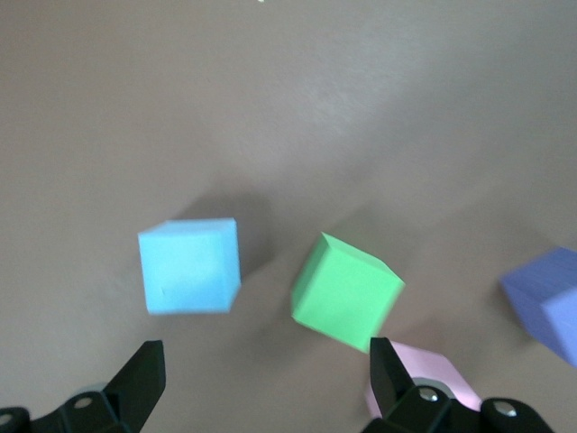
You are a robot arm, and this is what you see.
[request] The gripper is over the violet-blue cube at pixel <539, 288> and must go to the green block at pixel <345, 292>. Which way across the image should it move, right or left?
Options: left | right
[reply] left
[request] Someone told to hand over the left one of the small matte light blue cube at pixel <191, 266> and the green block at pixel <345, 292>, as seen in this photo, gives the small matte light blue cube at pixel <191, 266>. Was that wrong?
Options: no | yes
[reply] no
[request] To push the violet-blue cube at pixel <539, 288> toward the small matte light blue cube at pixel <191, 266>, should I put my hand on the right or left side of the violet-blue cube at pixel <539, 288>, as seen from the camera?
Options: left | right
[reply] right
